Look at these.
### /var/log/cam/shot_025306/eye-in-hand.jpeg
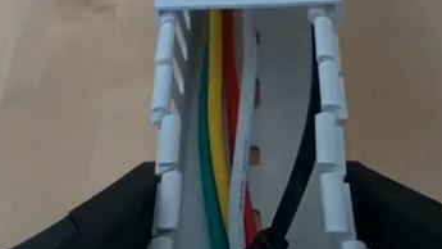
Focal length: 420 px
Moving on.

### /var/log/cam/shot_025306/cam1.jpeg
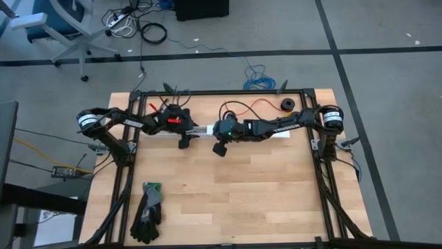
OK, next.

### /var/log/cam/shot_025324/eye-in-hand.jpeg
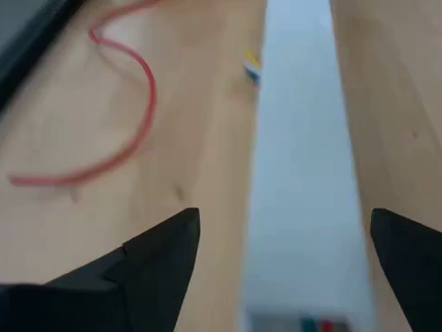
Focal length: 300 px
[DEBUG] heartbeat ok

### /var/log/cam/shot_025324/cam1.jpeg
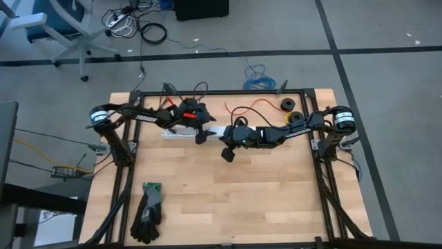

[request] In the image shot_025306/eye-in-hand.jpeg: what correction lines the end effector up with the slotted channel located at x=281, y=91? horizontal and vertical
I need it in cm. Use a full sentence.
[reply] The lateral and vertical move bringing the gripper in line with the slotted channel located at x=281, y=91 is 1.2 cm to the right and 1.0 cm up.
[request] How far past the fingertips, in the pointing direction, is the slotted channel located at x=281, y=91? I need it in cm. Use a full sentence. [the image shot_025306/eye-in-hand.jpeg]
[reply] Depth-wise, along the approach, the slotted channel located at x=281, y=91 lies in front of the fingers by 4.6 cm.
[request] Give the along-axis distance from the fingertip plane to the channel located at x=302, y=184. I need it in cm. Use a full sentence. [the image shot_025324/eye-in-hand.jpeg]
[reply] Depth-wise, along the approach, the channel located at x=302, y=184 lies in front of the fingers by 4.1 cm.
